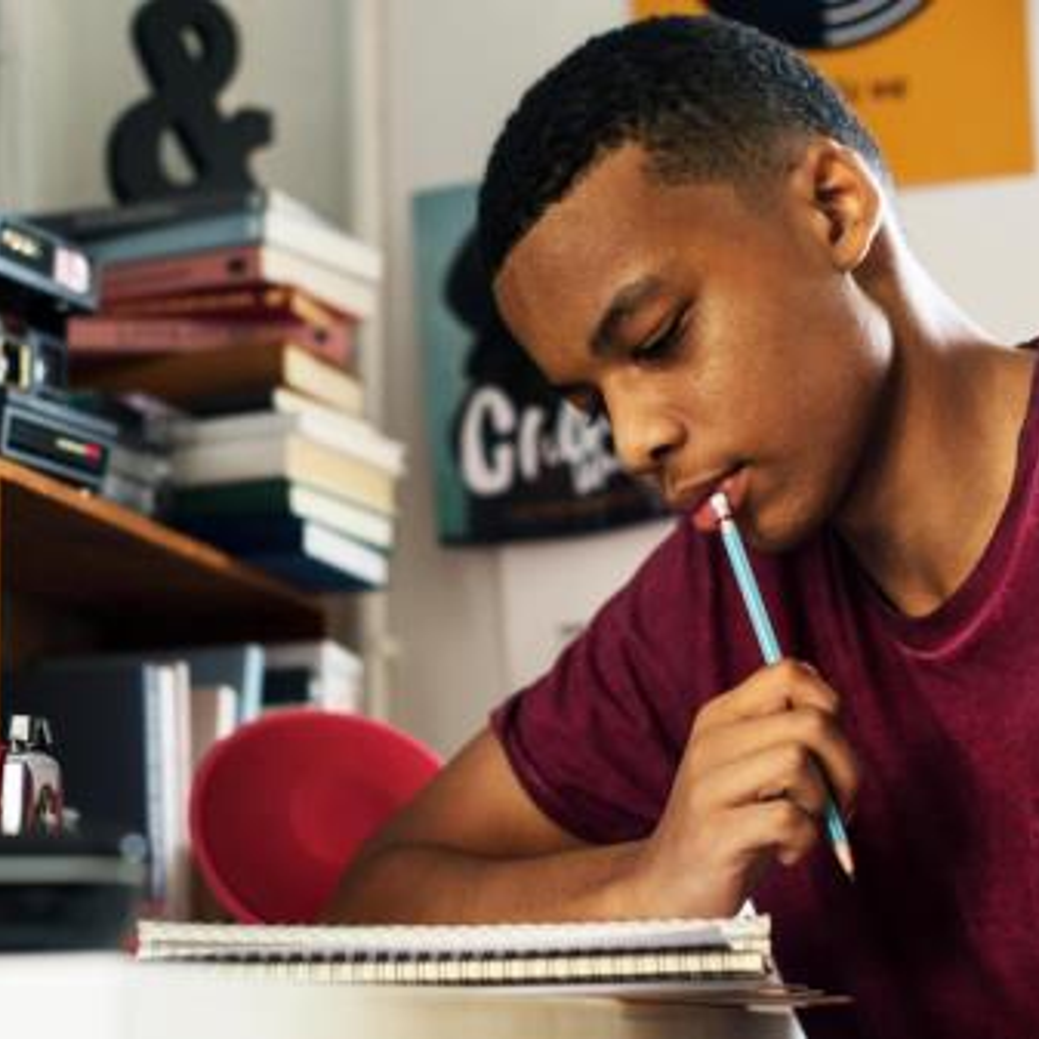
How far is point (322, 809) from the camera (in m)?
1.57
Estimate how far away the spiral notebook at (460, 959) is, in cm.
79.5
